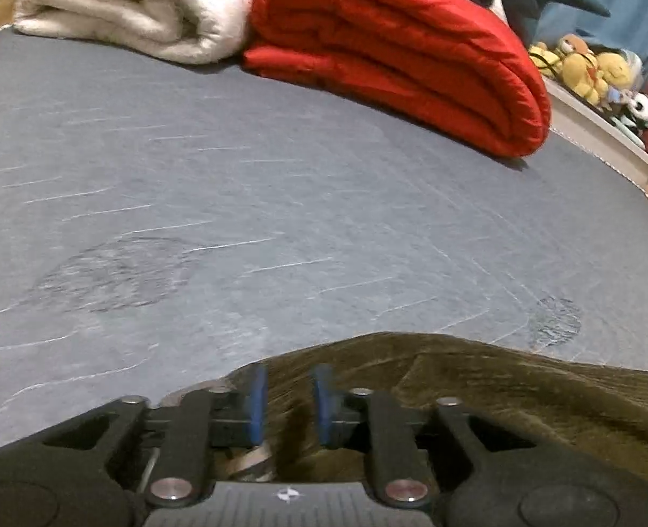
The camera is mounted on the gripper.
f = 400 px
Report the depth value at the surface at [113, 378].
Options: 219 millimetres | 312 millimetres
219 millimetres

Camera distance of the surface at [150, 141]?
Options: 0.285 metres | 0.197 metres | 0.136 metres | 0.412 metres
0.412 metres

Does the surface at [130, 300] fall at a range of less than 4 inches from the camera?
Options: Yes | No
No

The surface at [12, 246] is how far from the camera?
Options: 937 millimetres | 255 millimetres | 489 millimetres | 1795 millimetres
255 millimetres

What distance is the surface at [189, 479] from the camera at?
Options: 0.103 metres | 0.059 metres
0.059 metres

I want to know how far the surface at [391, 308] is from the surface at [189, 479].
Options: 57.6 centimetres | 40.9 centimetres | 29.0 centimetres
29.0 centimetres

